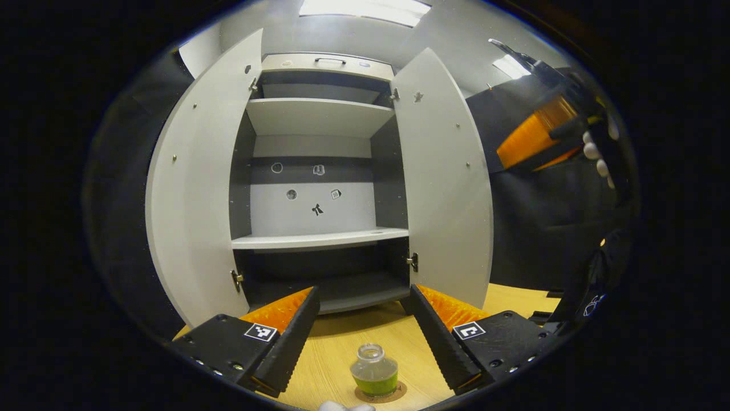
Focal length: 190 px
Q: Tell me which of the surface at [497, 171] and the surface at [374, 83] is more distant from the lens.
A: The surface at [497, 171]
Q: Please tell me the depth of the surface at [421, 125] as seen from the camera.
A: 41.3 cm
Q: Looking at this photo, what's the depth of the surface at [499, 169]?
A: 92.2 cm
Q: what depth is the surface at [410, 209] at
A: 49.2 cm
